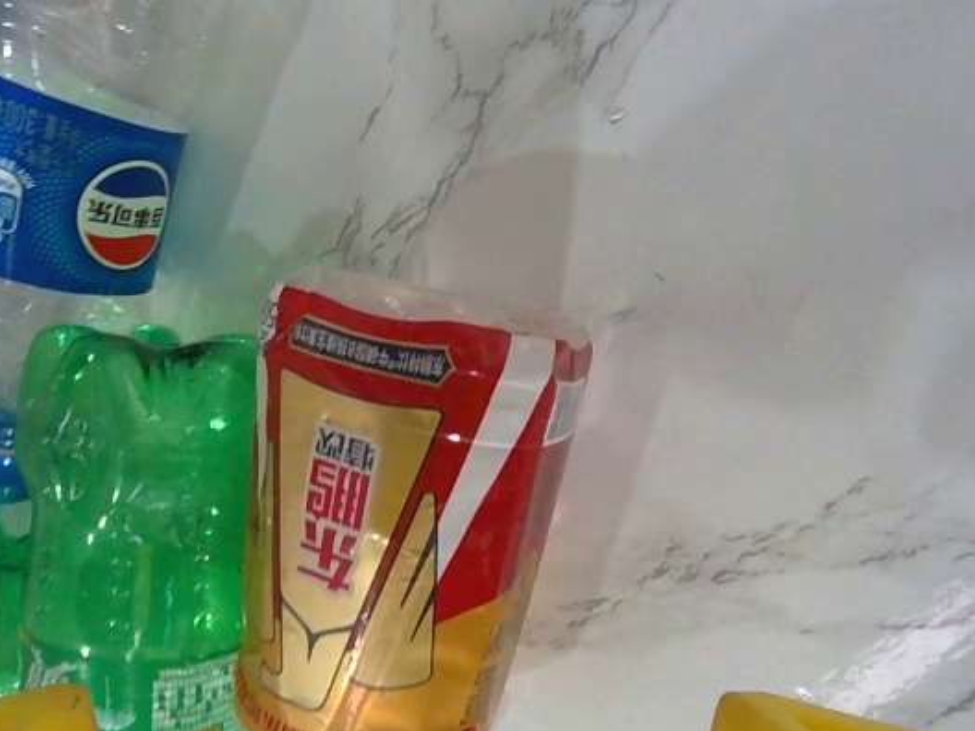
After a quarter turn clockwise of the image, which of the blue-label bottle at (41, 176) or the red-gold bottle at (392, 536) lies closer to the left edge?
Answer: the red-gold bottle
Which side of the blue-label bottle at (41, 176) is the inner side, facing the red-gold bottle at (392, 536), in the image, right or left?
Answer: right
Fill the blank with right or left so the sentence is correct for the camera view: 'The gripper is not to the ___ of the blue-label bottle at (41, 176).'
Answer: left
